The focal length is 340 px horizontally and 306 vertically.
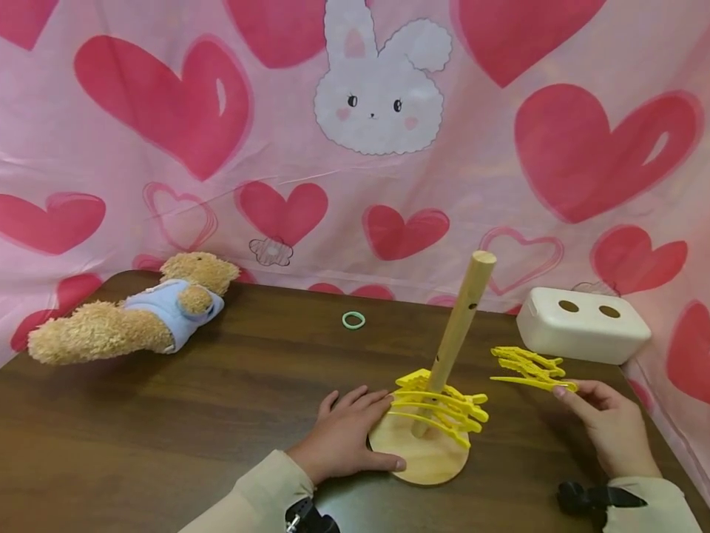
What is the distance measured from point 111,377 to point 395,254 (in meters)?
0.516

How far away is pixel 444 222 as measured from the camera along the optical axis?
606 millimetres

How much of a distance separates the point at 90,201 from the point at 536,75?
69.7cm

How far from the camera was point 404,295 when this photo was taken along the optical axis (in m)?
0.730

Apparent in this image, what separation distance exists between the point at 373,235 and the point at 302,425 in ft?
1.174

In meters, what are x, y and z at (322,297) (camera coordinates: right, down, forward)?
(-0.066, 0.069, 0.697)

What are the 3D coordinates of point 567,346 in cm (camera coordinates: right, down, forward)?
(35.9, 14.9, 57.8)

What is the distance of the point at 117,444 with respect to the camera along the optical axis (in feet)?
1.449

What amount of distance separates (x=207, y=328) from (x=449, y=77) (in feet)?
1.906

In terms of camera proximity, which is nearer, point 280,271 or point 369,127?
point 369,127

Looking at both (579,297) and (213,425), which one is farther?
(579,297)

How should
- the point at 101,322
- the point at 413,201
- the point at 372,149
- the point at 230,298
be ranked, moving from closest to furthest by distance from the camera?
the point at 101,322 < the point at 372,149 < the point at 413,201 < the point at 230,298

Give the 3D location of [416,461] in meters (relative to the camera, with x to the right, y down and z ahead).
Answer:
(0.080, 0.279, 0.444)

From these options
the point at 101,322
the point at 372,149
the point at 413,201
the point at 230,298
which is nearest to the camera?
the point at 101,322

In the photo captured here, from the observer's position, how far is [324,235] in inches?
24.96

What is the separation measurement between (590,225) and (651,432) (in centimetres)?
36.1

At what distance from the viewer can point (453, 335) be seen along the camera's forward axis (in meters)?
0.340

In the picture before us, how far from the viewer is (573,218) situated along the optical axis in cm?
56.8

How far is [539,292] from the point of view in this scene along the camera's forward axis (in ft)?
2.082

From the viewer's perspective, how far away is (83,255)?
0.622m

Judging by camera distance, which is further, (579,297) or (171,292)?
(579,297)

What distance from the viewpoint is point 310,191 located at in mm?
568

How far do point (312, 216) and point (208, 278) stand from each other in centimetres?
21.9
